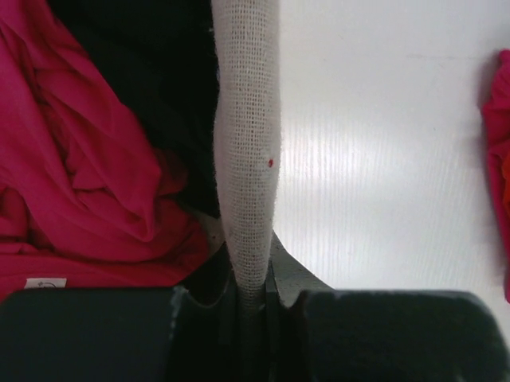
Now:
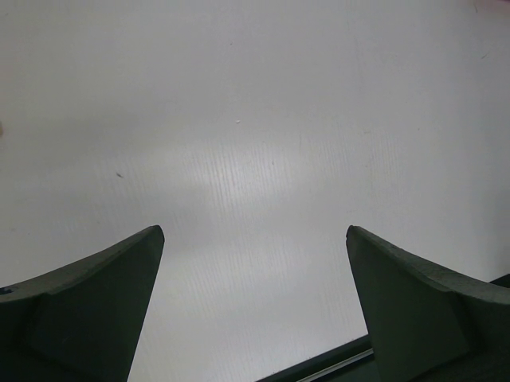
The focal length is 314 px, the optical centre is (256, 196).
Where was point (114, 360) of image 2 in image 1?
on the gripper
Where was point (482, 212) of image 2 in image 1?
out of view
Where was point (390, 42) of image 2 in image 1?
out of view
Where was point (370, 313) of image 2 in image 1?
on the gripper
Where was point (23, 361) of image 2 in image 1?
on the gripper
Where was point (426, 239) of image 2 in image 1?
out of view
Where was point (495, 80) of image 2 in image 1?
out of view
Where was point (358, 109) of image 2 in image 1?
out of view
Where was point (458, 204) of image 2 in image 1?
out of view
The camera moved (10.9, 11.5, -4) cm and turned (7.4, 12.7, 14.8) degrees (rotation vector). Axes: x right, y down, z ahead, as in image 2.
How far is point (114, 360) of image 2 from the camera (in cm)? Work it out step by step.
Same point in image 1: it moves with the camera, so can't triangulate
Estimated depth ≈ 10.0 cm
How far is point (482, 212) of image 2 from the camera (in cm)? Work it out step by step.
Same point in image 1: out of view, so can't triangulate
Estimated depth ≈ 47.5 cm
